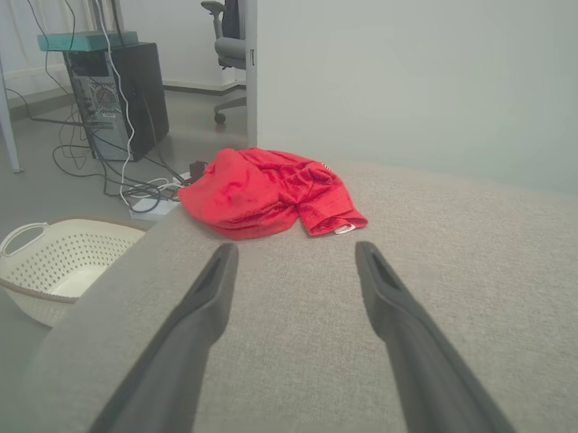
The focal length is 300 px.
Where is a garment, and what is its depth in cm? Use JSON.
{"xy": [268, 192], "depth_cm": 30.4}
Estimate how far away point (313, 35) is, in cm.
64.8
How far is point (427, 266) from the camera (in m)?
0.277
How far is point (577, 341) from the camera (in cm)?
21.6
